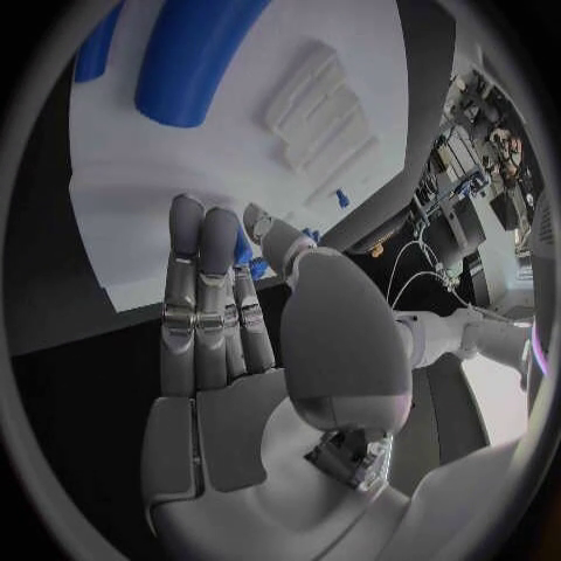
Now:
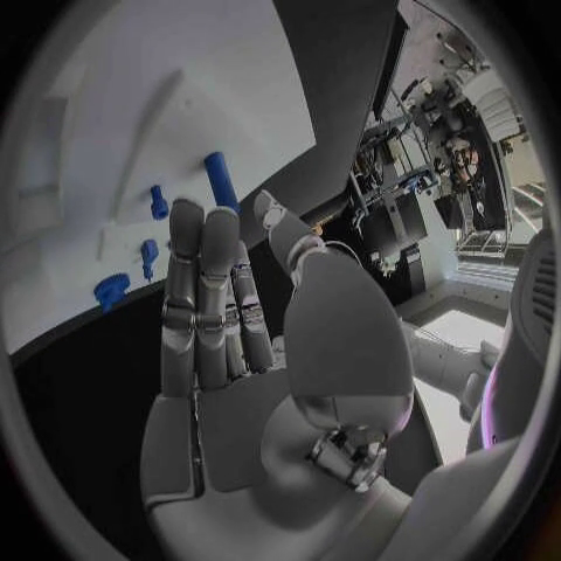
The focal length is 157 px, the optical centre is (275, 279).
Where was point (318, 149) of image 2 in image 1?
[404, 172]
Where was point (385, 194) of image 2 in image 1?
[442, 203]
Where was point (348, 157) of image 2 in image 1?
[417, 175]
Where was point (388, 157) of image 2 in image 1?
[440, 165]
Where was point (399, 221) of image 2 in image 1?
[458, 228]
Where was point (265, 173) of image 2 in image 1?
[375, 190]
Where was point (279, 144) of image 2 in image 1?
[388, 172]
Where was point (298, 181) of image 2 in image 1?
[386, 196]
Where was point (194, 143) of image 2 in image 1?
[363, 168]
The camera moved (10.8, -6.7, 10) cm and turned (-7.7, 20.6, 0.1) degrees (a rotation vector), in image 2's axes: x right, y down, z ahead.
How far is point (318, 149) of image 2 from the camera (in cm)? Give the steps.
Same point in image 1: (404, 172)
Lens distortion: too large to triangulate
Estimated depth ≈ 18.0 cm
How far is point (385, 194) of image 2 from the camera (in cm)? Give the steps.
Same point in image 1: (442, 203)
Lens distortion: too large to triangulate
Estimated depth ≈ 89.3 cm
